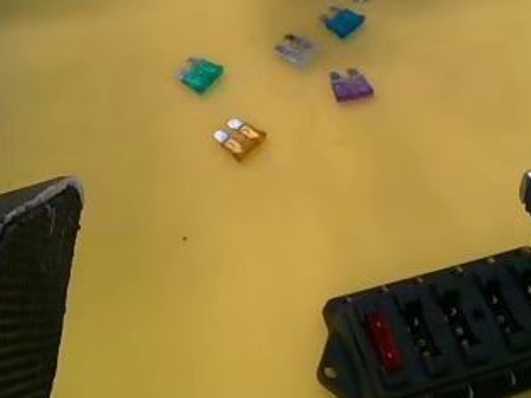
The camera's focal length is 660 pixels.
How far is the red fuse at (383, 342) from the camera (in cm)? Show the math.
Real span ≈ 1.9 cm
Endpoints: (372, 313), (394, 370)
Span in pixels = √((394 − 372)² + (370 − 313)²) = 61 px
Depth = focal length × real span / span in pixels = 660 × 1.9 / 61 = 20.6 cm
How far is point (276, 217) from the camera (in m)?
0.281
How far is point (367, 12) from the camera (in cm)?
35.5
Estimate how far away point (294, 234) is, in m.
0.277
